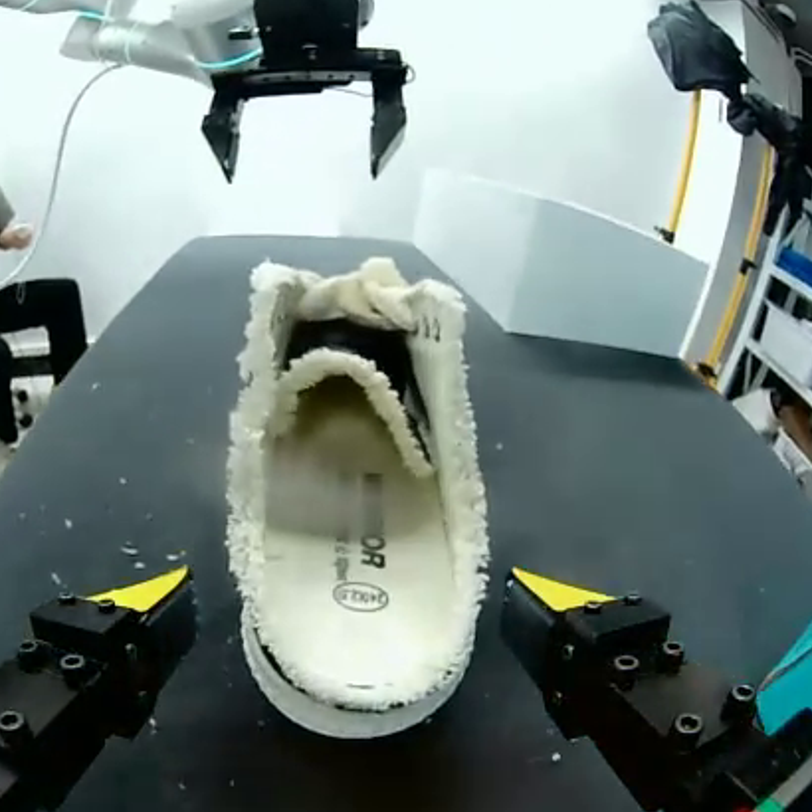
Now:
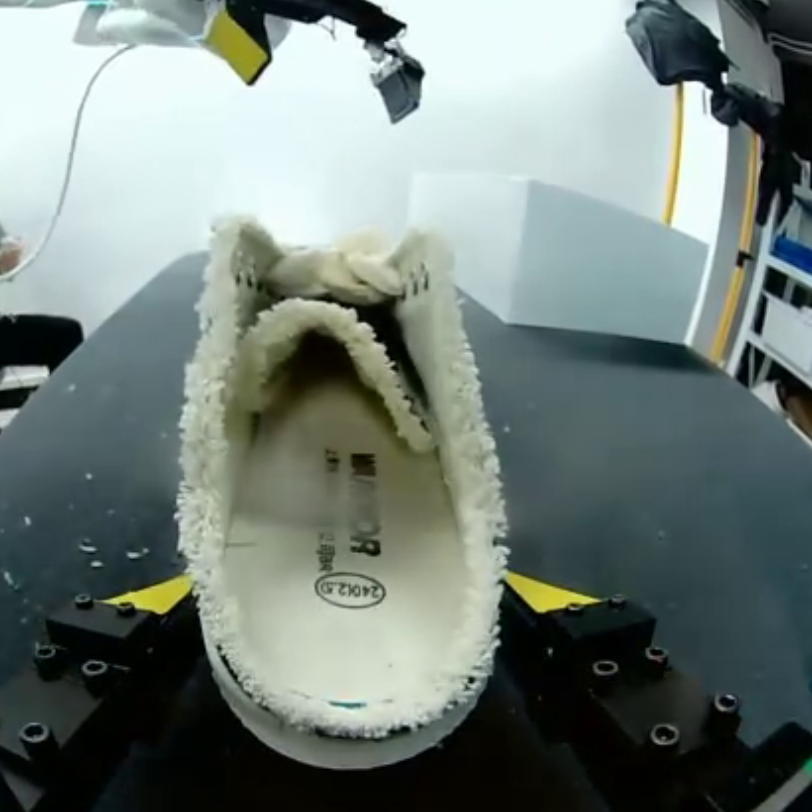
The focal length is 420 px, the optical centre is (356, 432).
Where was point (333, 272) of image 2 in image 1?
[351, 299]
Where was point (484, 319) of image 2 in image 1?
[485, 326]
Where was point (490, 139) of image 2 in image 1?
[502, 130]
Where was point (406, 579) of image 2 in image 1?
[406, 590]
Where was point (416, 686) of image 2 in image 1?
[409, 674]
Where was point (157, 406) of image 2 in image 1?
[179, 406]
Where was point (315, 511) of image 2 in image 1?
[332, 528]
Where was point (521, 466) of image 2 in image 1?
[508, 483]
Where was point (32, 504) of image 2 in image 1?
[70, 506]
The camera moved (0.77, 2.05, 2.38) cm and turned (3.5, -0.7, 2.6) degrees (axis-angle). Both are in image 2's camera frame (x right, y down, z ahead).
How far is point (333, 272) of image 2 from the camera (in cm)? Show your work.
In image 1: (351, 299)
Lens distortion: too large to triangulate
Depth by eye ≈ 18.1 cm
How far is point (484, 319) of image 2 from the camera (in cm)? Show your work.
In image 1: (485, 326)
Lens distortion: small
Without the rotation = (485, 326) rotated by (-3.5, 0.7, -2.6) degrees = (484, 347)
Disparity in y = 347 − 319 = 28 px
Pixels from centre = 347 − 432 = -85 px
Depth = (focal length × move down − pixels from centre × move ahead) ÷ disparity = (420 × 2.05 − (-85) × 2.38) ÷ 28 = (861 − (-202.3)) ÷ 28 = 1063.3 ÷ 28 = 38.0 cm
